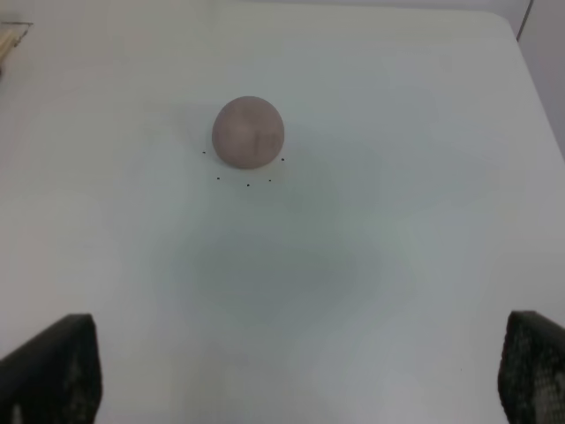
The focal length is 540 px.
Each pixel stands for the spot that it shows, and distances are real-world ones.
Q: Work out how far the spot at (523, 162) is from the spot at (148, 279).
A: 36.1 centimetres
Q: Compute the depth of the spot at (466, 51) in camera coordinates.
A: 63.8 centimetres
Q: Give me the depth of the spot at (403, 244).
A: 45.1 centimetres
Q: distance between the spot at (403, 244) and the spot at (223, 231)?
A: 15.1 centimetres
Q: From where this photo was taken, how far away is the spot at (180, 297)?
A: 41.4 centimetres
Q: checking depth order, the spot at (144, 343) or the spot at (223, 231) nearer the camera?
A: the spot at (144, 343)
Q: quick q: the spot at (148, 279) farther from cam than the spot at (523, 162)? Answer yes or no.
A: no
